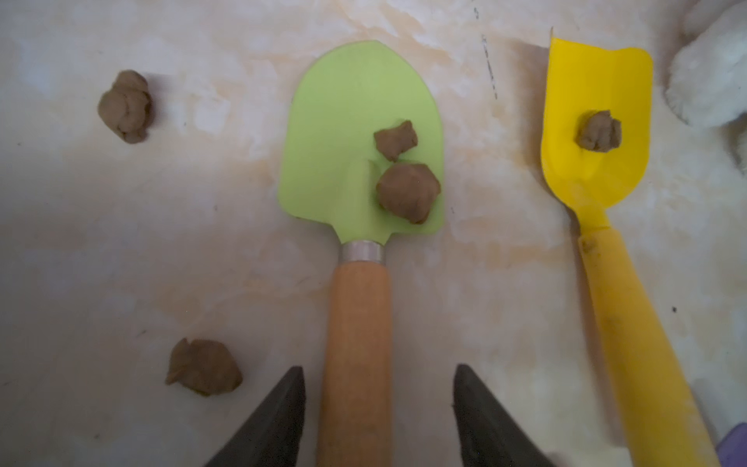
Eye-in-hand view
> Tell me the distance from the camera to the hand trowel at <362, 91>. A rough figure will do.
approximately 13 centimetres
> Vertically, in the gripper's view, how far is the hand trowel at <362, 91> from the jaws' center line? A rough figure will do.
up by 9 centimetres
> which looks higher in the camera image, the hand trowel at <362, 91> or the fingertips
the hand trowel at <362, 91>
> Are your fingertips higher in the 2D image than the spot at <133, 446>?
yes
